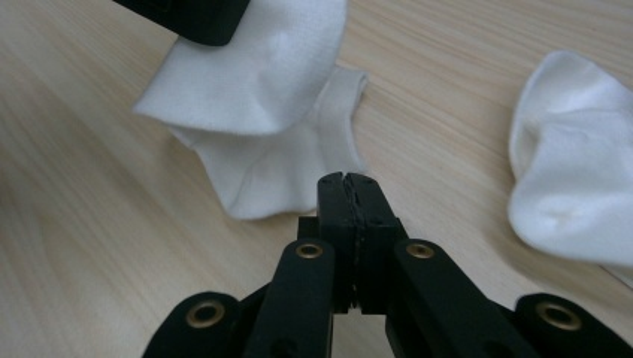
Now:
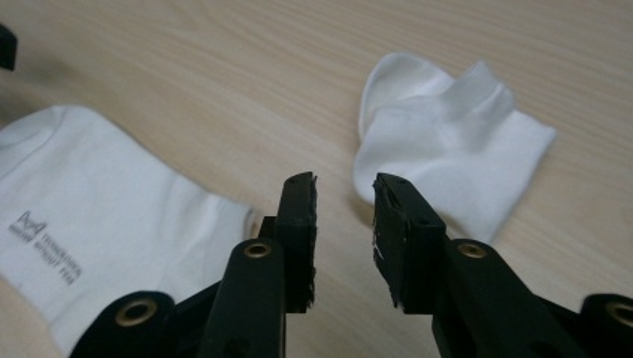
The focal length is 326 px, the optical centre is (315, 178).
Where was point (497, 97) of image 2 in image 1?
out of view
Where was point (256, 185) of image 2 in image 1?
hidden
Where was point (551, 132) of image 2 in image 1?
out of view
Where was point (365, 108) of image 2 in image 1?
[520, 120]
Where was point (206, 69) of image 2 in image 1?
hidden
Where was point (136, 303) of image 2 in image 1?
on the gripper
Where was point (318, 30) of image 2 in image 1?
[431, 19]
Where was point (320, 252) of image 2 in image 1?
hidden
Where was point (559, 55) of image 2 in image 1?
out of view
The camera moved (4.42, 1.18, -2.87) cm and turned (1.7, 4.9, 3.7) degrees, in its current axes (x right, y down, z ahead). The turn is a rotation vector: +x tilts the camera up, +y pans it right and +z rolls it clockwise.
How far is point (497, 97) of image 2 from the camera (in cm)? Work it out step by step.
Match in image 1: out of view, so can't triangulate
Estimated depth: about 15.8 cm
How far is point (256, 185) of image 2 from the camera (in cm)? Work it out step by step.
Match in image 1: hidden, so can't triangulate
Estimated depth: about 16.6 cm
